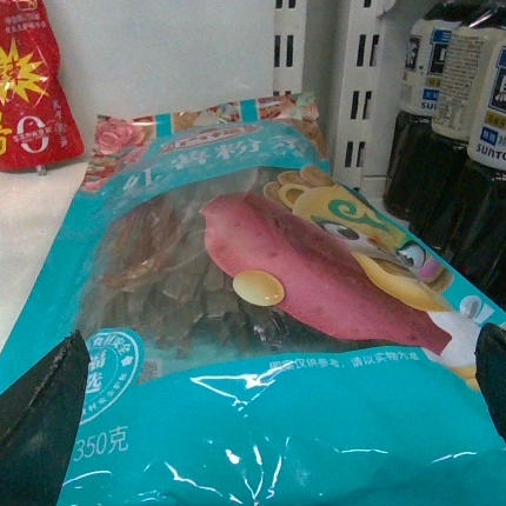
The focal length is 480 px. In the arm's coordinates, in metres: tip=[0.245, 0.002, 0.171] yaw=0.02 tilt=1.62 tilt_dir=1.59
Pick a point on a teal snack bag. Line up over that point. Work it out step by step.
Teal snack bag: pixel (263, 345)
Spot straight below the gripper: (271, 491)
Gap right in the image ≈ 0.000 m
Gap up in the image ≈ 0.048 m
Image right, in the arm's axes = (cos(yaw), sin(yaw)) = (cos(0.02), sin(0.02)) = (1.000, 0.020)
Image up, in the arm's axes = (-sin(yaw), cos(yaw)) = (-0.020, 1.000)
Move = gap right × image right + gap up × image up = 0.000 × (1.000, 0.020) + 0.048 × (-0.020, 1.000) = (-0.001, 0.048) m
New position = tip + move = (0.245, 0.002) + (-0.001, 0.048) = (0.244, 0.050) m
Length of the move = √((-0.001)² + 0.048²) = 0.048 m
Lined up to begin with (within 0.02 m)? 0.048 ≥ 0.02, so no
